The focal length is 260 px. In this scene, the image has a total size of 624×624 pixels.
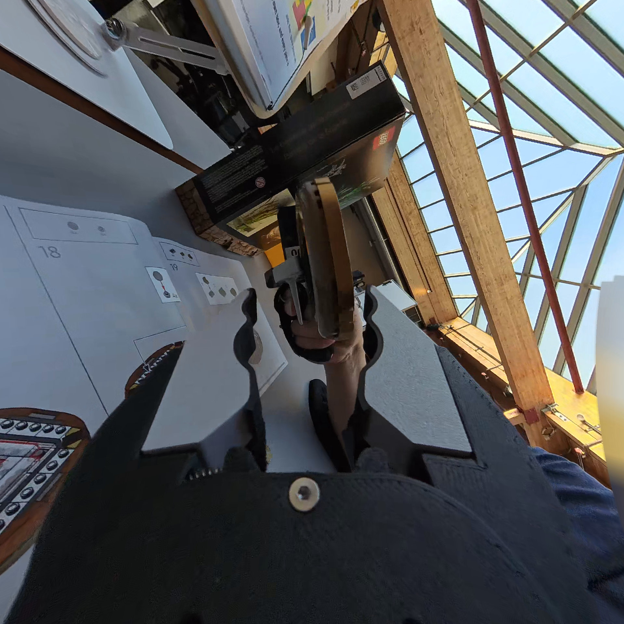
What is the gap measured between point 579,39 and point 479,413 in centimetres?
646.4

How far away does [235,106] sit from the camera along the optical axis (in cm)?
216.4

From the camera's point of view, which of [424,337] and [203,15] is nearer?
[424,337]

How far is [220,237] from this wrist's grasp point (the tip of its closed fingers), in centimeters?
23.7

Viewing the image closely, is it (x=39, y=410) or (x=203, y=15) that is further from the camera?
(x=203, y=15)

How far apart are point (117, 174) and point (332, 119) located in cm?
21.1

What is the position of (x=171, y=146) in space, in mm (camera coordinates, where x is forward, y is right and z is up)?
(343, -184, 217)

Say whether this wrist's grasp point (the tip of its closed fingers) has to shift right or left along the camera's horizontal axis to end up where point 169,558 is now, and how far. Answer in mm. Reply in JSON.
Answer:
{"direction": "left", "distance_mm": 23}

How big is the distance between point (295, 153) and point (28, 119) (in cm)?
20.6

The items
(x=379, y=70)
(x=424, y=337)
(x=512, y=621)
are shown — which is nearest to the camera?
(x=512, y=621)

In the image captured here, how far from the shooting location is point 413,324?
0.338ft

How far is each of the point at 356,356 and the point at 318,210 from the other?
0.823 feet

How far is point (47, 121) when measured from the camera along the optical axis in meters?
0.175

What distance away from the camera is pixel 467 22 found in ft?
14.312

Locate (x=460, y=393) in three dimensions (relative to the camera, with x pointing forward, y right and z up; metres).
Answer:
(0.075, 0.042, -0.023)

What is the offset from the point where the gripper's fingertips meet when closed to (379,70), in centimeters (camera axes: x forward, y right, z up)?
(11.2, 6.9, 23.0)

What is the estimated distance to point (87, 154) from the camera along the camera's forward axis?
19.6 centimetres

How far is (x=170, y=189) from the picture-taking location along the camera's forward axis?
0.975ft

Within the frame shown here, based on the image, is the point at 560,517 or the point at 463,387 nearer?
the point at 560,517

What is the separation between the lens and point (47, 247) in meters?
0.133

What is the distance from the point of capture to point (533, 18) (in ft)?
12.557

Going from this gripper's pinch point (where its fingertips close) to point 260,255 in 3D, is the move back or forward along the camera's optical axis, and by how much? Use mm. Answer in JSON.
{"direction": "forward", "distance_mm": 387}

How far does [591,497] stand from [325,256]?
0.451 m

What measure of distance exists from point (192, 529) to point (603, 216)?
7.191m

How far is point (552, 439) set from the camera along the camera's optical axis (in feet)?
15.908

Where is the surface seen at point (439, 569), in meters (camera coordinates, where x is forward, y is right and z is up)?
(0.041, 0.020, -0.041)

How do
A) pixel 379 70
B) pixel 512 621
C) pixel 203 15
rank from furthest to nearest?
1. pixel 379 70
2. pixel 203 15
3. pixel 512 621
